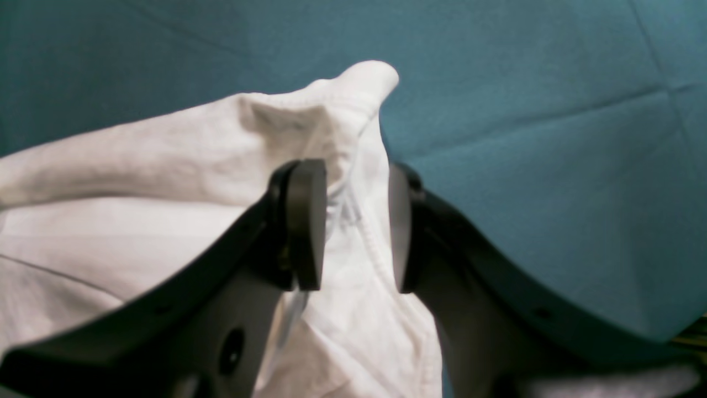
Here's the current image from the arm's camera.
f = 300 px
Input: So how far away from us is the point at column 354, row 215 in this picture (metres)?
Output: 0.170 m.
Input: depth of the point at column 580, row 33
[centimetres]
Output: 22.5 cm.
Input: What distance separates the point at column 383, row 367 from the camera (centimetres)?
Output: 15.8 cm.
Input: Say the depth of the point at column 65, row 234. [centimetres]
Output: 13.7 cm.
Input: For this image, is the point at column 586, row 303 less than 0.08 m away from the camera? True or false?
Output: False.
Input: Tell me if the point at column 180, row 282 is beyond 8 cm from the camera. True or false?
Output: False.
